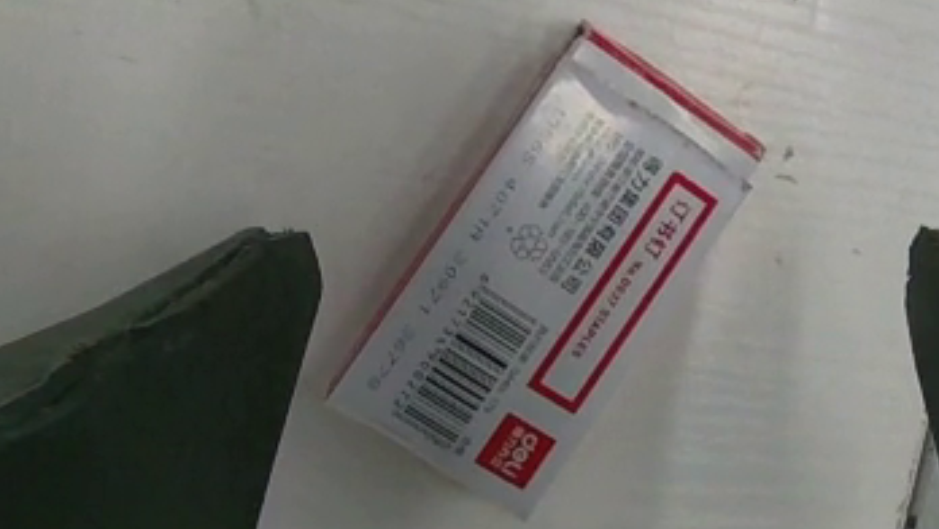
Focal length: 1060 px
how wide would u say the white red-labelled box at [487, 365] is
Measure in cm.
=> Around 3.8 centimeters across.
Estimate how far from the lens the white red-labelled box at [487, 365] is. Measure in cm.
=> Its depth is about 17.0 centimeters.
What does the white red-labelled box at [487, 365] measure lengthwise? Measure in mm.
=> It's 73 millimeters long.
